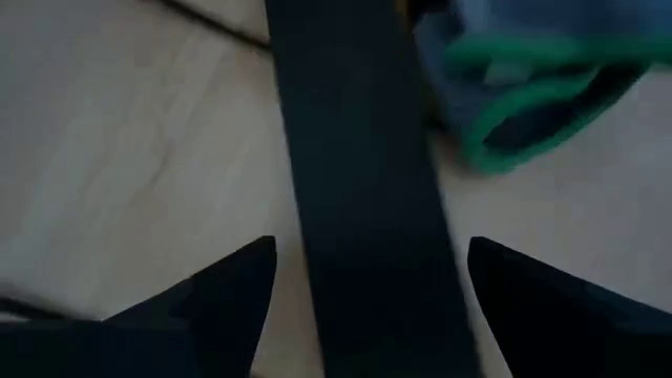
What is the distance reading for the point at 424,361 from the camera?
125mm

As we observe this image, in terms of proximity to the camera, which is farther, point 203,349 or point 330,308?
point 330,308

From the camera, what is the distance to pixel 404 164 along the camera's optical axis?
0.14 metres

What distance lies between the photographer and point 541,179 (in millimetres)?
143

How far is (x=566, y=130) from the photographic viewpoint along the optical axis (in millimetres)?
134

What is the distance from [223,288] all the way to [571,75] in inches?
4.91

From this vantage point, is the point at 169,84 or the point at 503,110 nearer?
the point at 503,110

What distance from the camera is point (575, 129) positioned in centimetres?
13.5

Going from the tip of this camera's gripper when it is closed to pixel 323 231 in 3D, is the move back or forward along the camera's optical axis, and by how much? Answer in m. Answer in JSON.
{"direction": "forward", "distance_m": 0.025}

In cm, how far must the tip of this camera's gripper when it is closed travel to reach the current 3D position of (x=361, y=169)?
3.9

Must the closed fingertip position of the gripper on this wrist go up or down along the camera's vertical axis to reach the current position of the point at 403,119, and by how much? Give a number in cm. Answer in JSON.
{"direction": "up", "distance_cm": 4.8}

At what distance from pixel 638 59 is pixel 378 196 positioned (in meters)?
0.09

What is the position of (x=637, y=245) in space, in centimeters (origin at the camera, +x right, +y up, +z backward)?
(12.4, -2.3, -14.0)

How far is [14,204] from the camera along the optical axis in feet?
0.44

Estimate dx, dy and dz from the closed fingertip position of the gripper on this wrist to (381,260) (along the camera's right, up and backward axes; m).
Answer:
(0.006, -0.009, -0.023)

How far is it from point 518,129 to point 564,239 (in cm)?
5.0

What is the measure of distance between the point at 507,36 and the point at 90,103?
0.529 ft

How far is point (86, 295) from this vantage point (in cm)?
12.8

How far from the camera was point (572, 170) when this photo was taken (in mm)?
144

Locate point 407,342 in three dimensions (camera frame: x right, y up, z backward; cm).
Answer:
(2.6, -5.7, -12.6)

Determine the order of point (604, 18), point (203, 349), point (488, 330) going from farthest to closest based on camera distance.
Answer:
point (488, 330)
point (604, 18)
point (203, 349)

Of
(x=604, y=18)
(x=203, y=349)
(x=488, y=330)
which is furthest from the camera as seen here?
(x=488, y=330)

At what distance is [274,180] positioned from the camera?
13.9 cm

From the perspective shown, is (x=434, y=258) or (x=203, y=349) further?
(x=434, y=258)

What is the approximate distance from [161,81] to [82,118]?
0.04 meters

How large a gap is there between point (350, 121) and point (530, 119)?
0.234ft

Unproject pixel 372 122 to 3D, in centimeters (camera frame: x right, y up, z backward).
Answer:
(1.4, 2.8, -14.1)
